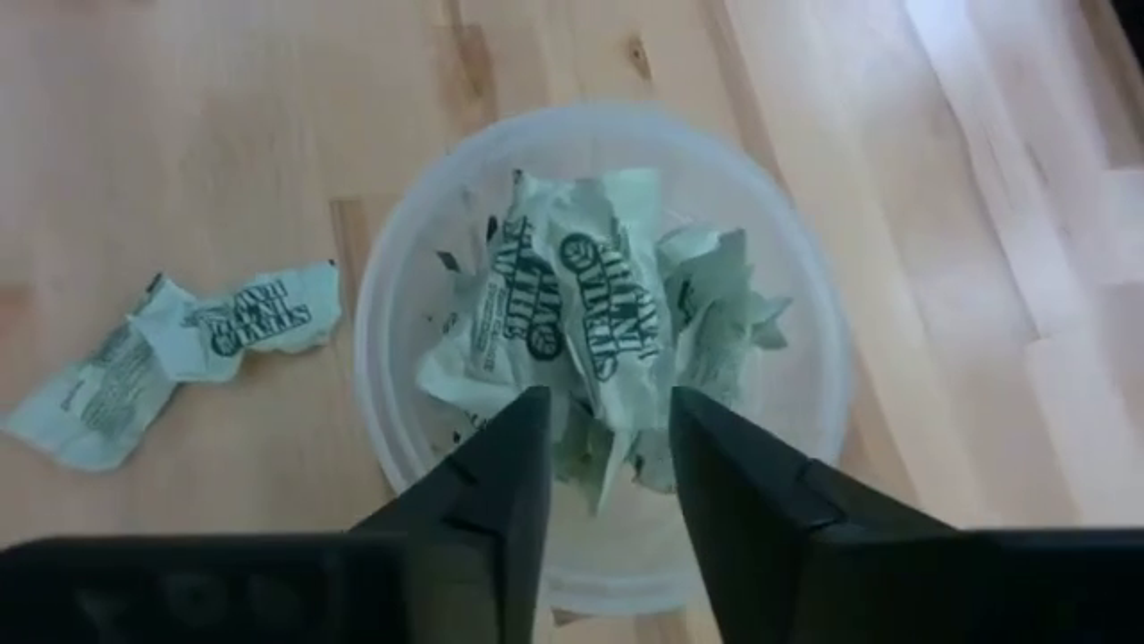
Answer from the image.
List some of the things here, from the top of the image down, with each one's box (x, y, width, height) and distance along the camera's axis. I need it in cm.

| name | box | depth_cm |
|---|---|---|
| translucent plastic bowl | [356, 104, 495, 510] | 11.8 |
| crumpled tea bag wrapper | [518, 168, 156, 267] | 11.8 |
| crumpled tea bag wrapper | [416, 199, 161, 220] | 11.6 |
| crumpled tea bag wrapper | [129, 261, 212, 122] | 16.7 |
| crumpled tea bag wrapper | [2, 322, 175, 150] | 16.6 |

